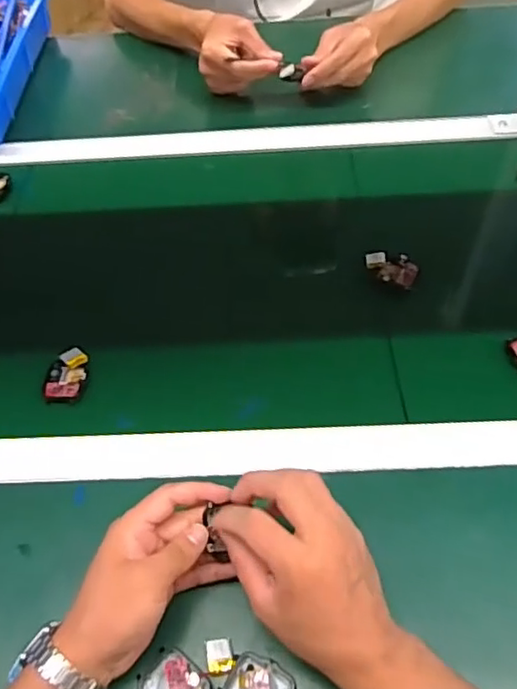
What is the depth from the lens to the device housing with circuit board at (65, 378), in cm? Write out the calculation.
Opposite edges: (71, 348), (71, 402)
Actual size across the view ≈ 5.1 cm
Apparent size = 402 - 348 = 54 px
Focal length ≈ 610 px
Distance = focal length · actual size / apparent size = 610 · 5.1 / 54 = 57.6 cm
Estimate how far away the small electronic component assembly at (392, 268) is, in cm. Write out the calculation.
Opposite edges: (364, 258), (418, 275)
Actual size across the view ≈ 5.9 cm
Apparent size = √((418 - 364)² + (275 - 258)²) = 57 px
Distance = focal length · actual size / apparent size = 610 · 5.9 / 57 = 63.1 cm
